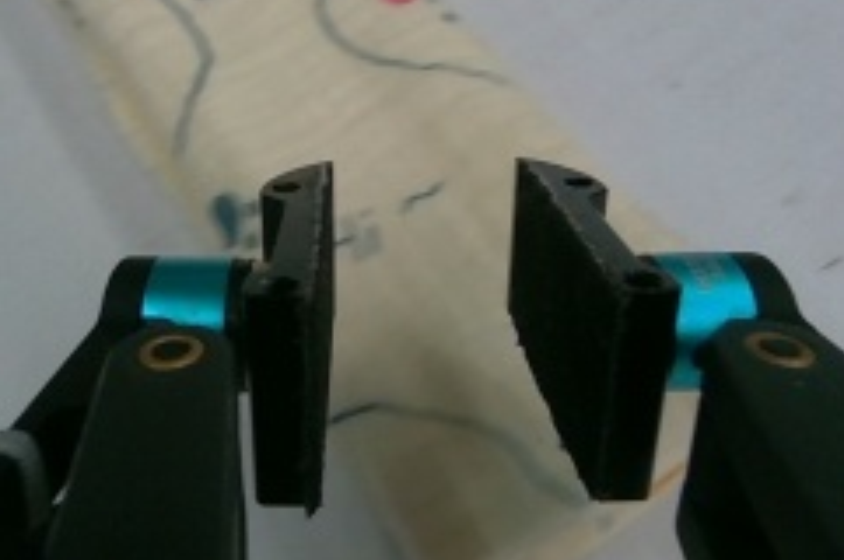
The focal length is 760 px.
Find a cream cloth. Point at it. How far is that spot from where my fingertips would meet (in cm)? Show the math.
Where the fingertips would meet: at (406, 243), depth ≈ 11.2 cm
Cream cloth: at (288, 57), depth ≈ 16.5 cm
Forward = object depth − fingertip depth = 16.5 − 11.2 = 5.3 cm
Right of the fingertips ≈ -2.1 cm
Down from the fingertips ≈ -3.7 cm
Distance = √(forward² + right² + down²) = √(5.3² + (-2.1)² + (-3.7)²) = 6.8 cm
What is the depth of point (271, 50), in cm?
16.6
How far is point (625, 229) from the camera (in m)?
0.141
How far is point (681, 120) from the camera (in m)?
0.163
